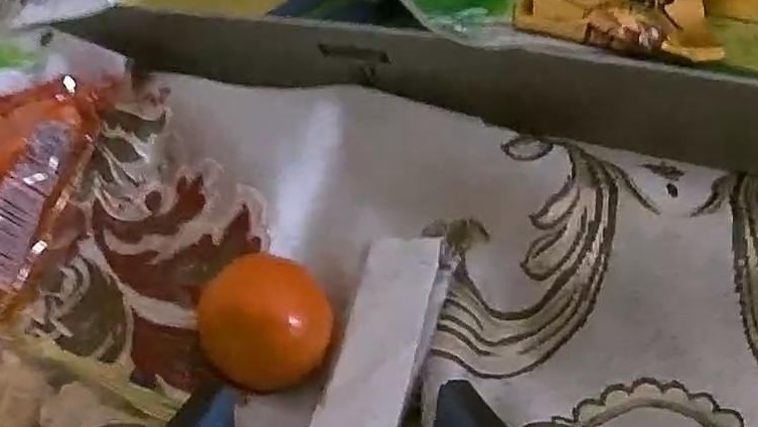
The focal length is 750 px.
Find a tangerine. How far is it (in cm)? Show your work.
Position in the image: (267, 319)
Endpoints: (218, 273), (312, 375)
Span in pixels = sqrt((312 - 218)^2 + (375 - 273)^2) = 139 px
Physical span: about 3.4 cm
Distance from the camera = focal length * physical span / span in pixels = 750 * 3.4 / 139 = 18.3 cm
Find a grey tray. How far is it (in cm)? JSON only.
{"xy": [627, 123], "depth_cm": 18.9}
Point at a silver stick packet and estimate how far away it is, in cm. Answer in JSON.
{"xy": [375, 375], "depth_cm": 17.6}
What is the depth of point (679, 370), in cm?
16.1
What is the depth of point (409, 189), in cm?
20.5
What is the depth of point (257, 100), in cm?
23.7
